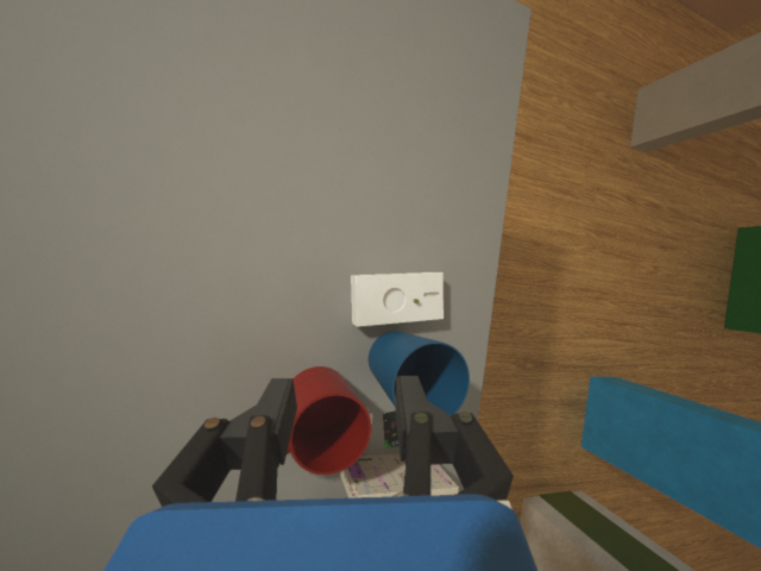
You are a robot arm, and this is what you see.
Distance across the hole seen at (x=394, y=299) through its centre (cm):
3.4
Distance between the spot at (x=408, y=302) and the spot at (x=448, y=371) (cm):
10.6
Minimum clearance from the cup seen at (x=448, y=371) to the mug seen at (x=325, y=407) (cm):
2.9
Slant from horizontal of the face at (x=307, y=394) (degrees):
90
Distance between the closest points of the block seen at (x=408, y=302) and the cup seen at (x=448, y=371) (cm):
1.4
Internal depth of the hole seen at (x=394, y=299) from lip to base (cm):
0.6
